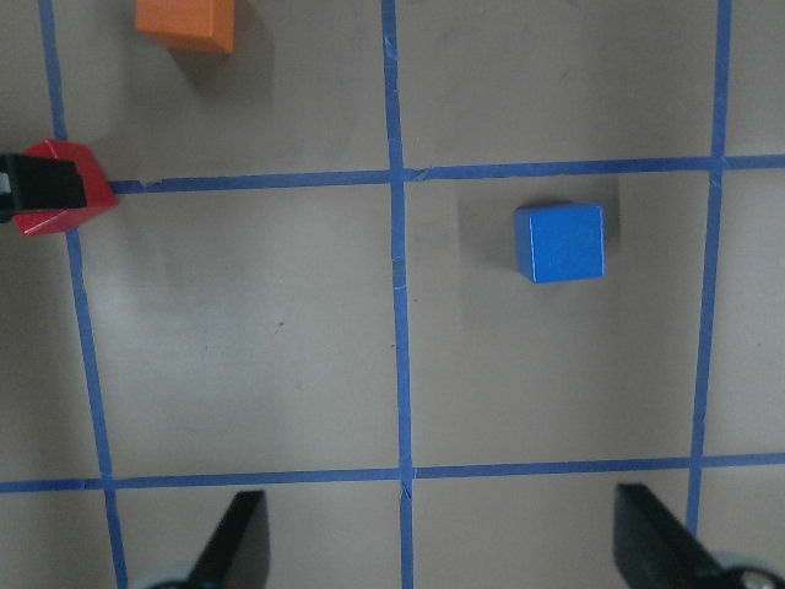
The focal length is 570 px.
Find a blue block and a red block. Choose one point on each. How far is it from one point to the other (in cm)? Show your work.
Blue block: at (559, 244), depth ≈ 38.3 cm
Red block: at (55, 221), depth ≈ 38.1 cm
Gap in the image plane ≈ 34.0 cm
Depth gap = 38.3 - 38.1 = 0.2 cm
Distance = sqrt(gap in the image plane^2 + depth gap^2) = sqrt(34.0^2 + 0.2^2) = 34.0 cm
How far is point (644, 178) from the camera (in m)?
0.423
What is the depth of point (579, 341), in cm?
44.6
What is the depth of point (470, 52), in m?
0.406
